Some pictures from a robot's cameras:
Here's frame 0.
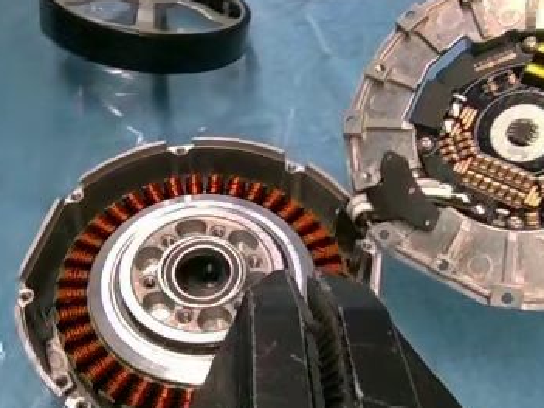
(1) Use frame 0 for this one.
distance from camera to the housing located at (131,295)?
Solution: Around 15.2 cm.
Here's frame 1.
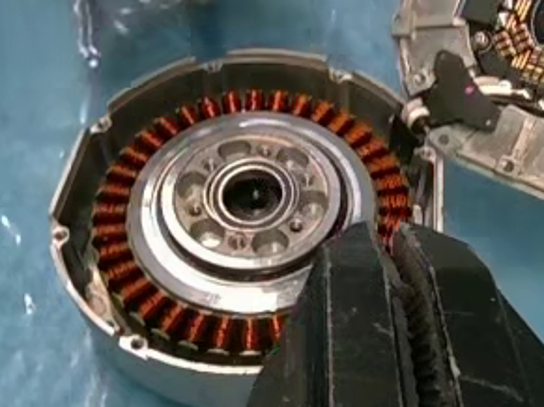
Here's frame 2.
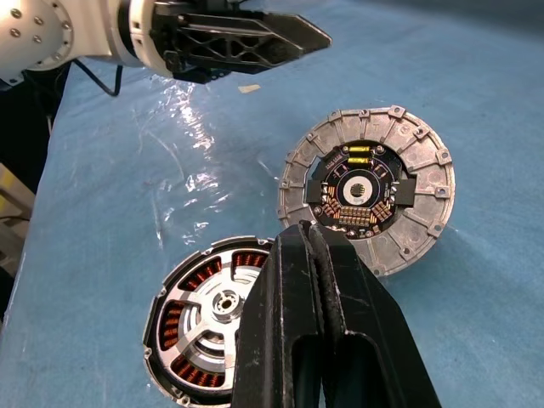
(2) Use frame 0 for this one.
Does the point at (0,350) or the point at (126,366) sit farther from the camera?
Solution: Looks like the point at (0,350).
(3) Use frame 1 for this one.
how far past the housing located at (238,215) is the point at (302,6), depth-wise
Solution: 8.6 cm, approximately.
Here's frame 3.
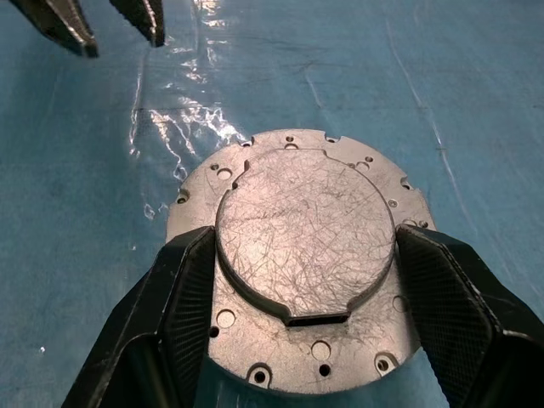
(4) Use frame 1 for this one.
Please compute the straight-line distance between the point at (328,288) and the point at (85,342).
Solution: Somewhere around 12.9 cm.
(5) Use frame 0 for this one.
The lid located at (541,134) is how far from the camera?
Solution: Depth: 16.5 cm.
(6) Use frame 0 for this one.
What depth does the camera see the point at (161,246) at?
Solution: About 16.4 cm.
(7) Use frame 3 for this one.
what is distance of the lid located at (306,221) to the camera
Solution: Somewhere near 10.0 cm.
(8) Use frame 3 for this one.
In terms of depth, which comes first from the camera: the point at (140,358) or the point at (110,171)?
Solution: Should be the point at (140,358).
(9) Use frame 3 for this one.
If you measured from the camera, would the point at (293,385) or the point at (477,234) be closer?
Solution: Pretty sure it's the point at (293,385).
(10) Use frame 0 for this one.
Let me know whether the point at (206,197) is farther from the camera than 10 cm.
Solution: Yes
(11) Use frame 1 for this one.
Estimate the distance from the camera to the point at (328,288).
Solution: 7.7 cm.
